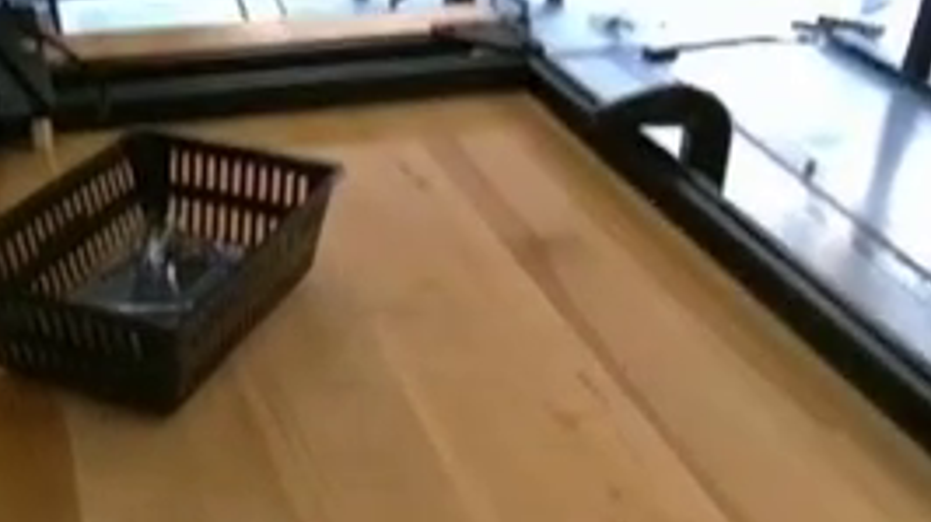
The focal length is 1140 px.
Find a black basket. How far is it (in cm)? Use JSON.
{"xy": [229, 194], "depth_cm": 54.2}
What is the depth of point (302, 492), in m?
0.413
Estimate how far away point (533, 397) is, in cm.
46.6
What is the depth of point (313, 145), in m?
0.667
